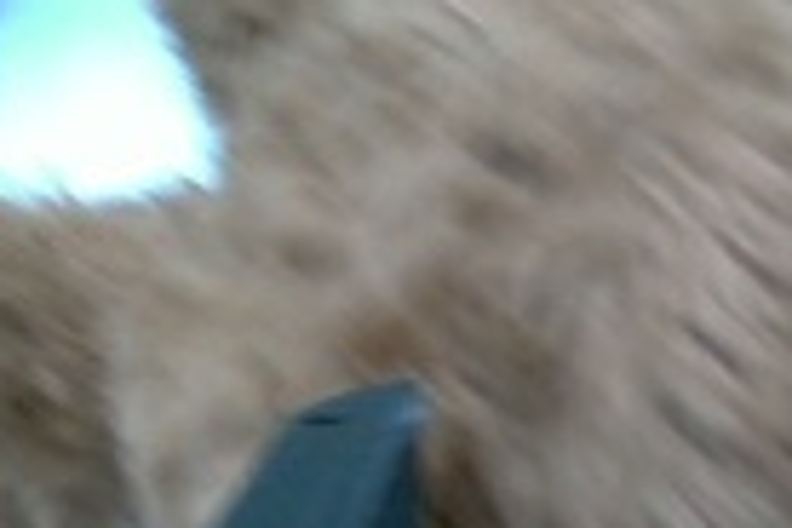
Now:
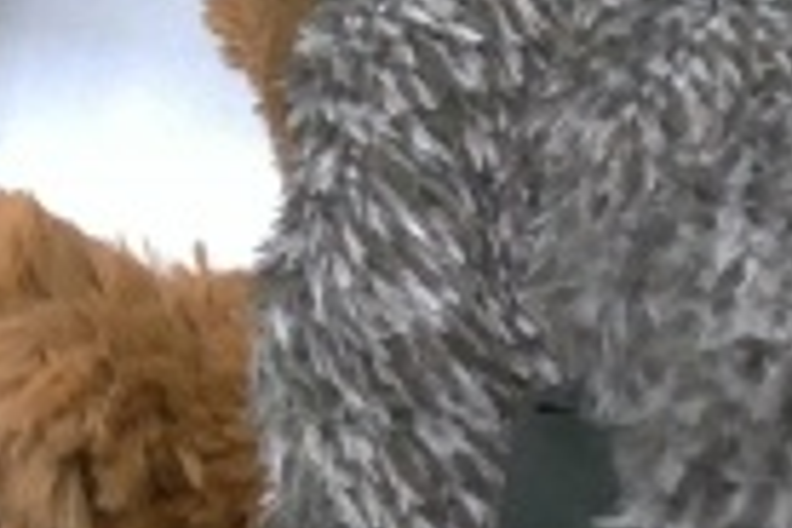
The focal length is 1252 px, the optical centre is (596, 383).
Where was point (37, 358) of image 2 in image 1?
out of view
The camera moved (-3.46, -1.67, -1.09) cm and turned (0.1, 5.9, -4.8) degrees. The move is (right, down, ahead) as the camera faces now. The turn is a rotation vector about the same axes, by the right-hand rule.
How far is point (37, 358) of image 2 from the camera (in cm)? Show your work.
Same point in image 1: out of view, so can't triangulate
Depth: about 15.6 cm
